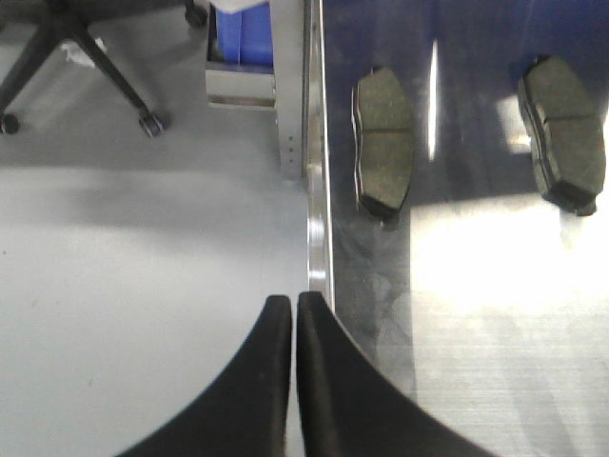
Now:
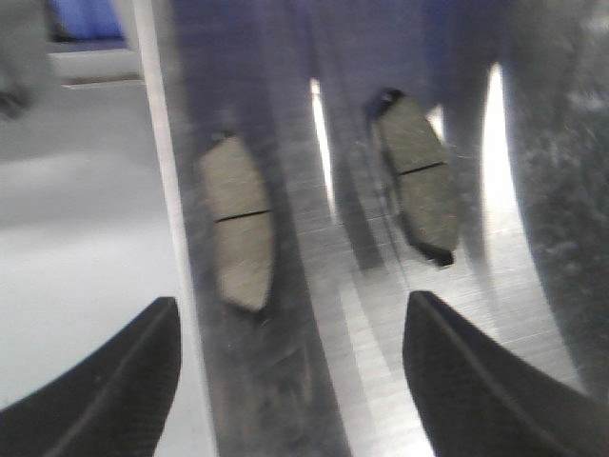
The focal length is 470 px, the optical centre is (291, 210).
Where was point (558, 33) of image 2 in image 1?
out of view
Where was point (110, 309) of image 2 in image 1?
[198, 317]
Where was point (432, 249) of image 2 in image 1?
[571, 190]
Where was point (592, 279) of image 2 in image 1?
out of view
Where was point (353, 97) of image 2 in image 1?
[502, 56]
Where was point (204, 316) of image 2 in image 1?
[339, 212]
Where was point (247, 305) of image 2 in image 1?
[384, 202]
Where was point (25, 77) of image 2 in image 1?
[171, 104]
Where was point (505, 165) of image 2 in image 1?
out of view
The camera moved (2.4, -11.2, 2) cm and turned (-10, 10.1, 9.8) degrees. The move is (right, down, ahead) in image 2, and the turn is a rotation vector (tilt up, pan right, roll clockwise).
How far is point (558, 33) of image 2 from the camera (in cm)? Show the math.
Match in image 1: out of view, so can't triangulate
Depth by eye ~ 32.9 cm
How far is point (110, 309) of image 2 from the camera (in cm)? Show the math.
Match in image 1: (198, 317)
Lens distortion: small
Corrected for the turn = (198, 317) rotated by (10, -10.1, -9.8) degrees = (125, 258)
Disparity in y = 258 - 309 = -51 px
Pixels from centre = 258 - 210 = 48 px
Depth = (focal length * move down - pixels from centre * move ahead) / disparity = (470 * (-11.2) - 48 * 2) / (-51) = (-5264 - 96) / (-51) = -5360 / (-51) = 105.1 cm
